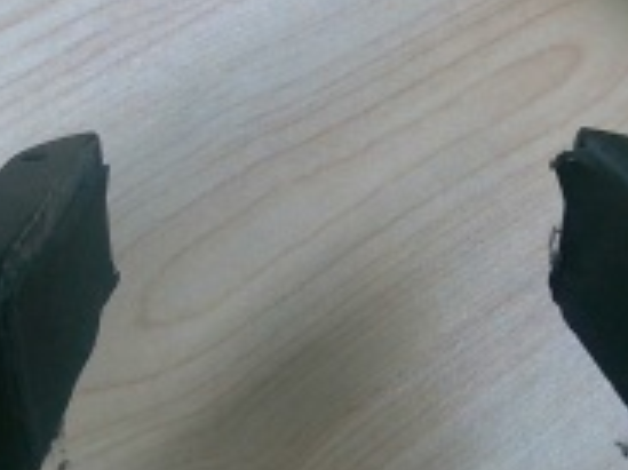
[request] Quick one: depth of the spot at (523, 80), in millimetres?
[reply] 153
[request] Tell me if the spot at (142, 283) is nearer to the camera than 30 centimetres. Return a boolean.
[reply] True
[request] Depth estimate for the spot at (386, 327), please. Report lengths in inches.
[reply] 5.5
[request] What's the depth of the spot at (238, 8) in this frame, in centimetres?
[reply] 15.1
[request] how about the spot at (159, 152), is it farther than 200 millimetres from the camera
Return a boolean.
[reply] False
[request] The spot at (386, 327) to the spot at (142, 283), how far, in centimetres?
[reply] 4.6
